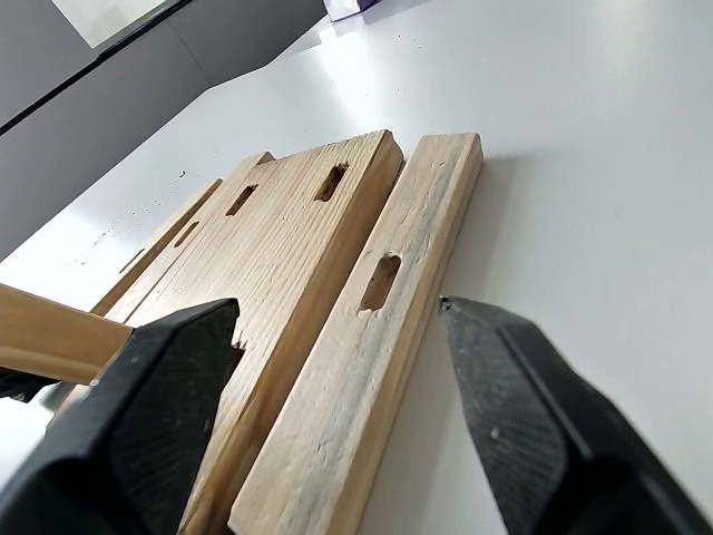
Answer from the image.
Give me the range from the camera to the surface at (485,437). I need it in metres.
0.077 m.
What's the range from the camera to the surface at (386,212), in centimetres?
Maybe 17.0 cm.
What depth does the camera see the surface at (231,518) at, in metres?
0.106 m, roughly.
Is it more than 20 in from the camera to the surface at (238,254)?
No.
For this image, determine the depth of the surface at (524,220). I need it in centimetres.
14.8 cm, roughly.
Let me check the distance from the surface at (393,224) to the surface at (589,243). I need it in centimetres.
Looks like 7.8 cm.
